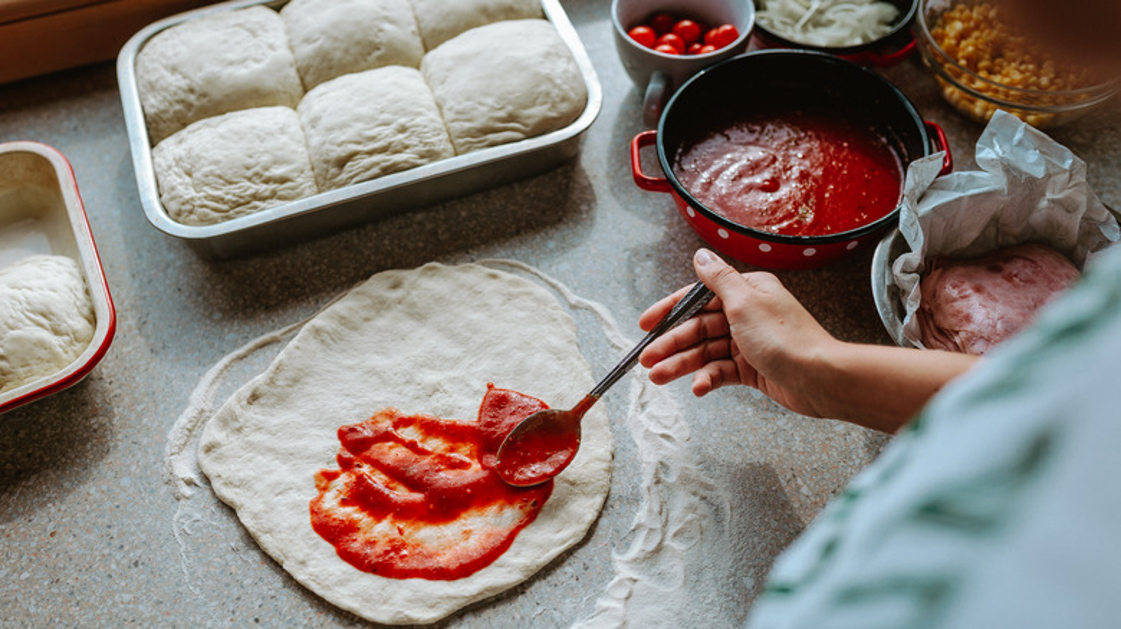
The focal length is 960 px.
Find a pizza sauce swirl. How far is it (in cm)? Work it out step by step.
Pixel: (426, 491)
Edges: (314, 529), (546, 405)
Apparent size = sqrt((546 - 314)^2 + (529 - 405)^2) = 263 px
Actual size: about 18.9 cm
Depth = focal length * actual size / apparent size = 960 * 18.9 / 263 = 69.0 cm
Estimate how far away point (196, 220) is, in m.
0.756
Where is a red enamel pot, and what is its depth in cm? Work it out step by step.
Pixel: (781, 91)
Edges: (631, 165), (936, 125)
Apparent size = sqrt((936 - 631)^2 + (165 - 125)^2) = 308 px
Actual size: about 25.4 cm
Depth = focal length * actual size / apparent size = 960 * 25.4 / 308 = 79.2 cm
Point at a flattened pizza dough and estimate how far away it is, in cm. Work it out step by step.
Pixel: (406, 374)
Edges: (227, 503), (575, 342)
Apparent size = sqrt((575 - 227)^2 + (503 - 342)^2) = 383 px
Actual size: about 29.3 cm
Depth = focal length * actual size / apparent size = 960 * 29.3 / 383 = 73.4 cm
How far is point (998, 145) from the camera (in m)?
0.724
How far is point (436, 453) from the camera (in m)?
0.709
